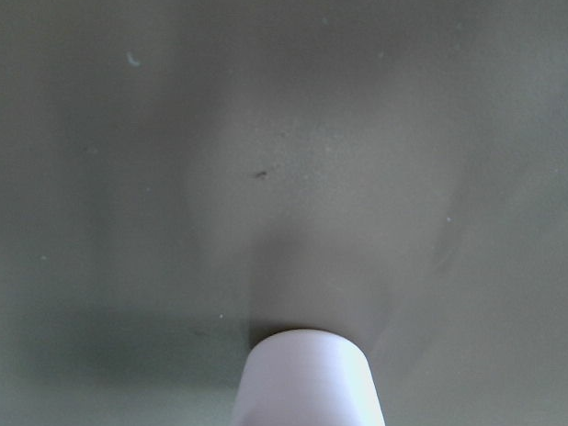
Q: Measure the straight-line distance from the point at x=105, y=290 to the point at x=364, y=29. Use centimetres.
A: ~14.3cm
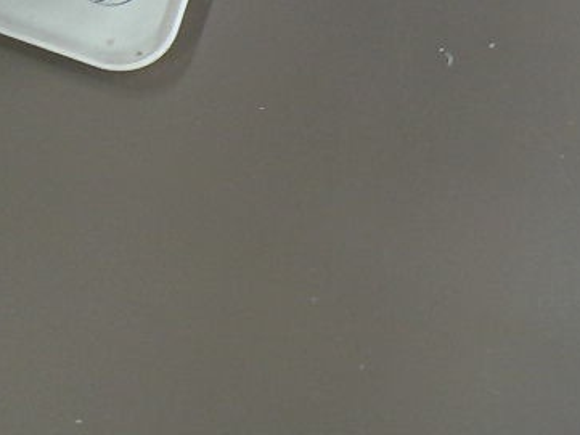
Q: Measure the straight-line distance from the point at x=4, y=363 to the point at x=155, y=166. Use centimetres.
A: ~14.0cm
